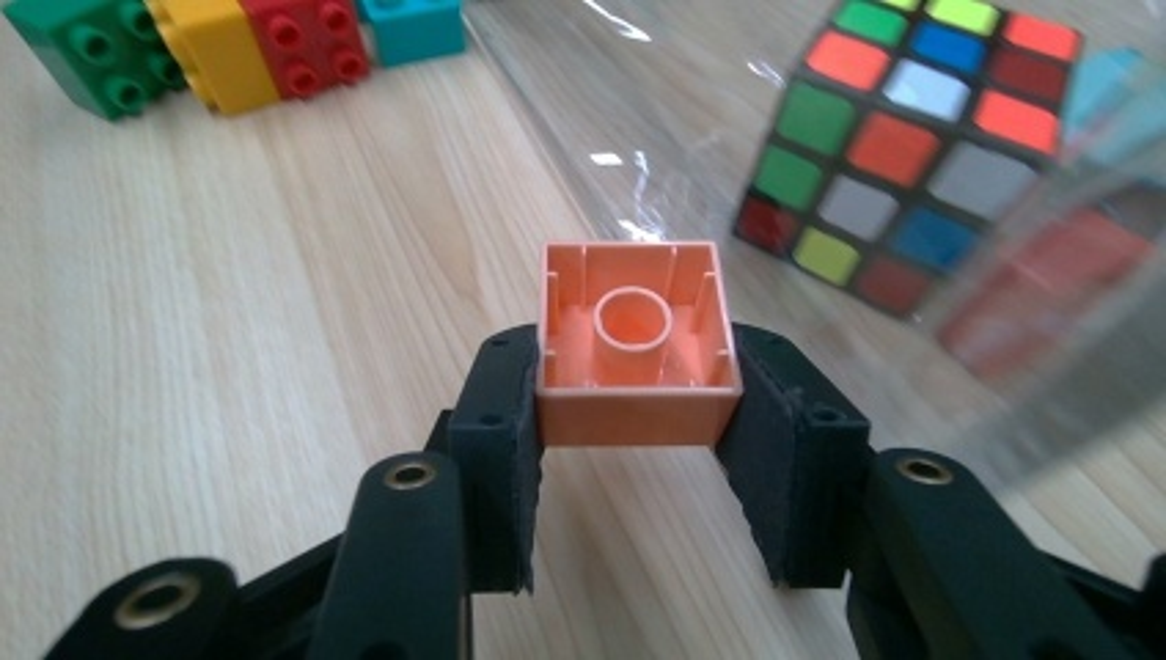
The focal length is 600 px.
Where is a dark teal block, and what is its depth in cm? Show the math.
Pixel: (419, 34)
Edge pixels: (375, 33), (463, 33)
Size in the image = 463 - 375 = 88 px
True size ≈ 3.0 cm
Depth = focal length × true size / size in the image = 600 × 3.0 / 88 = 20.5 cm
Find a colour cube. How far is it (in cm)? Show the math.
Pixel: (911, 144)
Edge pixels: (792, 77), (1021, 191)
Size in the image = √((1021 - 792)² + (191 - 77)²) = 256 px
True size ≈ 5.3 cm
Depth = focal length × true size / size in the image = 600 × 5.3 / 256 = 12.4 cm
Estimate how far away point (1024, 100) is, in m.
0.13
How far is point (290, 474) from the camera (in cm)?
13.3
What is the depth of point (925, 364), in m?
0.16
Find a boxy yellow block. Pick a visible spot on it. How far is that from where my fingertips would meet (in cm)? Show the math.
Where the fingertips would meet: at (629, 365), depth ≈ 11.2 cm
Boxy yellow block: at (221, 75), depth ≈ 18.5 cm
Ahead = object depth - fingertip depth = 18.5 - 11.2 = 7.3 cm
Right of the fingertips ≈ -12.1 cm
Down from the fingertips ≈ -8.6 cm
Total distance = √(ahead² + right² + down²) = √(7.3² + (-12.1)² + (-8.6)²) = 16.5 cm
